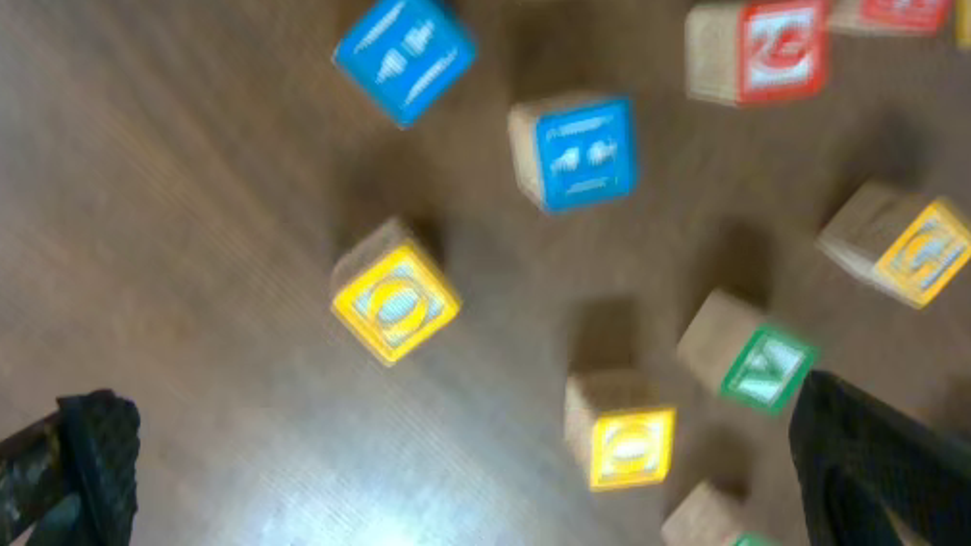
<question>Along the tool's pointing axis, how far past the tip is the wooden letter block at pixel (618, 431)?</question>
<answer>about 9.5 centimeters</answer>
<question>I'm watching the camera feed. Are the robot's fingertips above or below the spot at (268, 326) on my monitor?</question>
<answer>below</answer>
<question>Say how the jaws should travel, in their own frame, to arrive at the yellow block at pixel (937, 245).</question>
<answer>right 17.8 centimeters; down 4.0 centimeters; forward 12.3 centimeters</answer>
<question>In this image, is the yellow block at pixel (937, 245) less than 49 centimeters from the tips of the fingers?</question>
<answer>yes</answer>
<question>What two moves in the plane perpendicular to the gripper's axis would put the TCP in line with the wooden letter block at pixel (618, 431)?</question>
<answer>right 6.4 centimeters; down 10.2 centimeters</answer>
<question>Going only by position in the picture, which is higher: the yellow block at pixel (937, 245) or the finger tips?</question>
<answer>the yellow block at pixel (937, 245)</answer>
